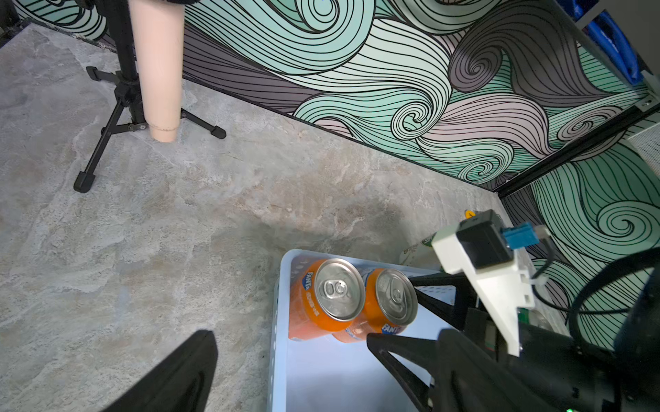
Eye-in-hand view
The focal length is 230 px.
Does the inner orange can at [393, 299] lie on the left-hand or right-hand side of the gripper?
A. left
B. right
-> B.
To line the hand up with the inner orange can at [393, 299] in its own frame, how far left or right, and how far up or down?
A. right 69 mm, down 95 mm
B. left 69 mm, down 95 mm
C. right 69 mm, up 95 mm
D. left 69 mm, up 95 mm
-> A.
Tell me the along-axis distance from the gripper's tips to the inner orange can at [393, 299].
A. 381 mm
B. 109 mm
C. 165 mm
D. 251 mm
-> B.
